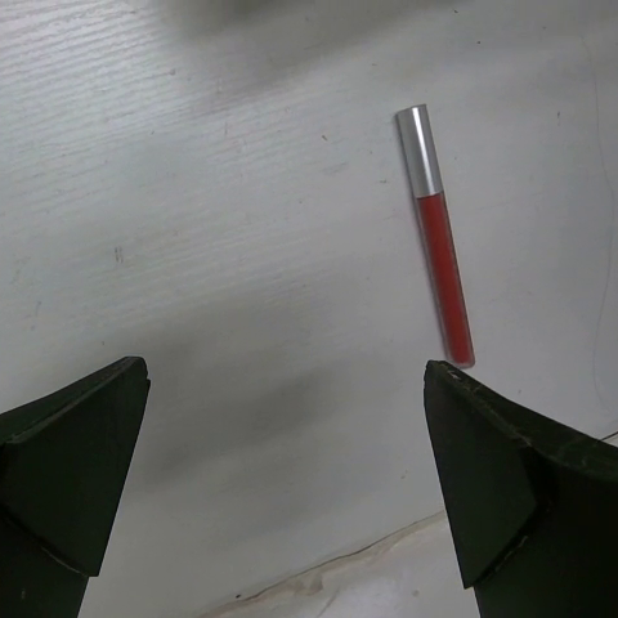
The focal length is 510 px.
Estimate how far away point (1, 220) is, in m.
0.200
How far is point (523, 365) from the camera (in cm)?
28.5
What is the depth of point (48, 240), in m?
0.206
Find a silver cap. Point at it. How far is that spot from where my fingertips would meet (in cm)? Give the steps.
Where the fingertips would meet: at (282, 371), depth ≈ 14.9 cm
Silver cap: at (415, 121), depth ≈ 23.1 cm
Forward = object depth - fingertip depth = 23.1 - 14.9 = 8.2 cm
Right of the fingertips ≈ 5.8 cm
Down from the fingertips ≈ -10.5 cm
Total distance = sqrt(forward^2 + right^2 + down^2) = sqrt(8.2^2 + 5.8^2 + (-10.5)^2) = 14.5 cm
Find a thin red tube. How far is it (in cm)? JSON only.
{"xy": [434, 219], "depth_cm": 24.2}
